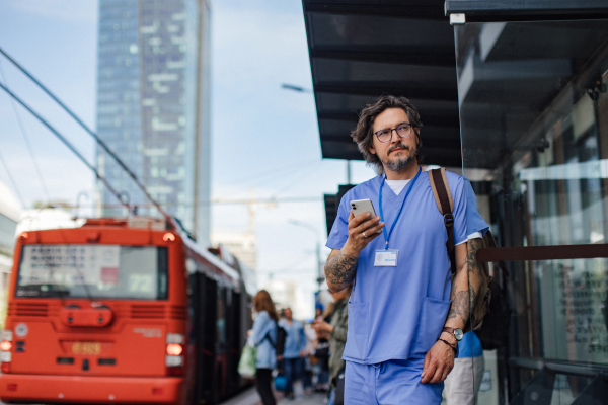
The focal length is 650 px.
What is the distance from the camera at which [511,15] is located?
315 centimetres

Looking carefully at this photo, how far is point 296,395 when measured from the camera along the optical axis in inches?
596

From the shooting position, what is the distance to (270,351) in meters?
9.66

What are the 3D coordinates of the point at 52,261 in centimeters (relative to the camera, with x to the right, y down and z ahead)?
(-342, 80, 888)

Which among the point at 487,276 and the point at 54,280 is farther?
the point at 54,280

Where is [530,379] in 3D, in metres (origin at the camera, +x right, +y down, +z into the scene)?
(1.40, 1.10, 4.05)

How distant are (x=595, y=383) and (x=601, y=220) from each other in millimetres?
1003

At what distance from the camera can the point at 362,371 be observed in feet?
8.72

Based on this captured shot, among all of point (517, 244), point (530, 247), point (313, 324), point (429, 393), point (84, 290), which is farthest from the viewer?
point (84, 290)

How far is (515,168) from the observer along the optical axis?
3.55m

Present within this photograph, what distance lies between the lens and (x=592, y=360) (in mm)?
3896

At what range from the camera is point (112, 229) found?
8.89 m

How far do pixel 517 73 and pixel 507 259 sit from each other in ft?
3.21

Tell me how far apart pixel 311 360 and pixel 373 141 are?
1496cm

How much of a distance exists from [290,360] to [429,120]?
9.68 metres

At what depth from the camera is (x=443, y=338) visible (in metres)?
2.56

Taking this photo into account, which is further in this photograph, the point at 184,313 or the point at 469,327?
the point at 184,313

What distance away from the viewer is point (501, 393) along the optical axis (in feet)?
13.1

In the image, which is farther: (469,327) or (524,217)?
(524,217)

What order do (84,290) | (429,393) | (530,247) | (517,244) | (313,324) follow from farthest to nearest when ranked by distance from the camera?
(84,290) → (313,324) → (517,244) → (530,247) → (429,393)

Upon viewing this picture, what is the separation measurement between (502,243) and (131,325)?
5.79 meters

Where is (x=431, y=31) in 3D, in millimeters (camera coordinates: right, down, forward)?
(930, -1249, 4785)

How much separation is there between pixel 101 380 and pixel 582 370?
20.1 ft
